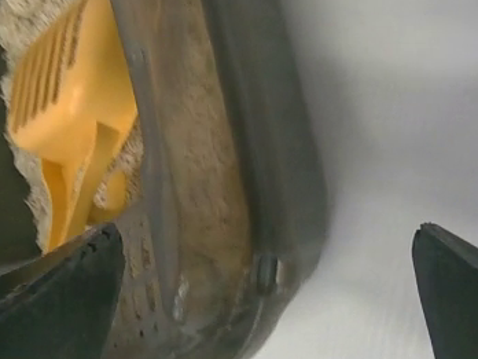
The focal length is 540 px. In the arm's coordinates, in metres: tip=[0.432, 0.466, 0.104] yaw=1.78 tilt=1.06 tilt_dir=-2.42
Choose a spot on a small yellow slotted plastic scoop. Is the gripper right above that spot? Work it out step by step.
Small yellow slotted plastic scoop: at (66, 114)
Going straight down, the gripper lands at: (401, 215)
Error right in the picture ≈ -0.117 m
Error up in the picture ≈ 0.040 m
Picture right, in the arm's axes = (cos(yaw), sin(yaw)) = (cos(1.78), sin(1.78)) = (-0.208, 0.978)
Picture up, in the arm's axes = (-sin(yaw), cos(yaw)) = (-0.978, -0.208)
Move = error right * picture right + error up * picture up = -0.117 * (-0.208, 0.978) + 0.040 * (-0.978, -0.208) = (-0.015, -0.123) m
Goal = tip + move = (0.432, 0.466) + (-0.015, -0.123) = (0.417, 0.343) m
Distance to move = sqrt((-0.015)^2 + (-0.123)^2) = 0.124 m
Lined up (within 0.02 m)? 0.124 >= 0.02, so no
